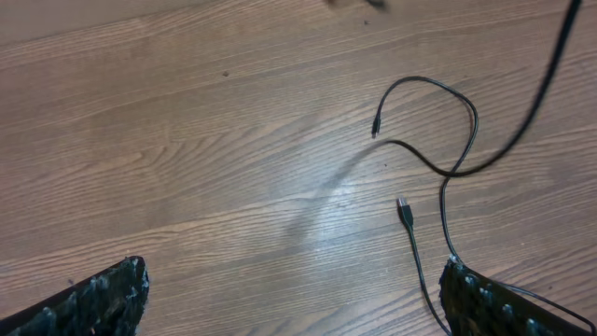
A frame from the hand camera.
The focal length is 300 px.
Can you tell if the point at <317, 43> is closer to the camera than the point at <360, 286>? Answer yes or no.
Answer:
No.
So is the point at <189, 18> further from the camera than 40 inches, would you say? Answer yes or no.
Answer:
No.
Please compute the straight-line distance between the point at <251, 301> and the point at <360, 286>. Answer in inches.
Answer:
About 6.0 inches.
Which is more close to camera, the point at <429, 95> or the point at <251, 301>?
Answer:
The point at <251, 301>.
